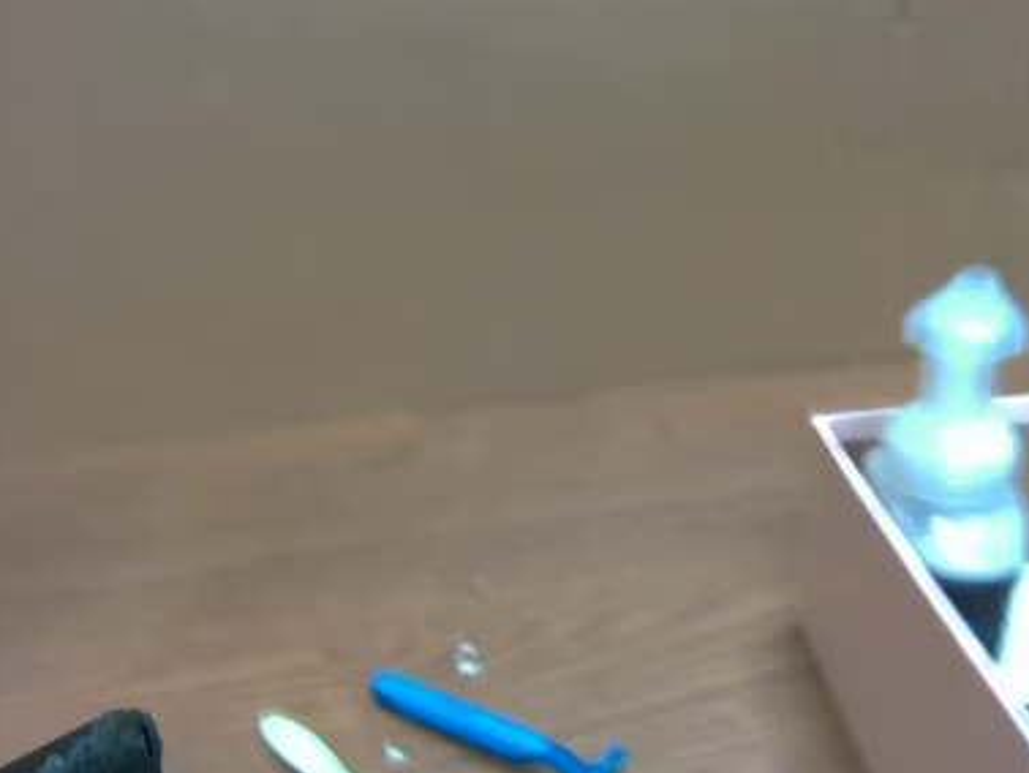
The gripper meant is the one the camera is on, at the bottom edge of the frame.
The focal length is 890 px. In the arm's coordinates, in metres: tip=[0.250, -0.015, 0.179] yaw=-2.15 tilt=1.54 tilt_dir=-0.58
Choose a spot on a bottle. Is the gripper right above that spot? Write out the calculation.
Bottle: at (945, 458)
Where the gripper would land: below the image
Gap right in the image ~ 0.106 m
Gap up in the image ~ 0.176 m
Image right, in the arm's axes = (cos(yaw), sin(yaw)) = (cos(-2.15), sin(-2.15)) = (-0.547, -0.837)
Image up, in the arm's axes = (-sin(yaw), cos(yaw)) = (0.837, -0.547)
Move = gap right * image right + gap up * image up = 0.106 * (-0.547, -0.837) + 0.176 * (0.837, -0.547) = (0.089, -0.185) m
Target = tip + move = (0.250, -0.015) + (0.089, -0.185) = (0.339, -0.200) m
Length of the move = sqrt(0.089**2 + (-0.185)**2) = 0.205 m
Lined up (within 0.02 m)? 0.205 >= 0.02, so no
